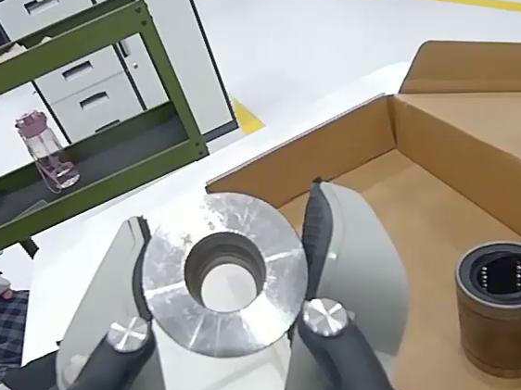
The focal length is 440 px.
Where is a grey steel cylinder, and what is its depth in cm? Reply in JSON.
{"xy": [499, 328], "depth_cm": 23.9}
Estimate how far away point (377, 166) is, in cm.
46.9
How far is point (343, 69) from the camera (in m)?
2.193
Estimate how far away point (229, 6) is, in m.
4.054
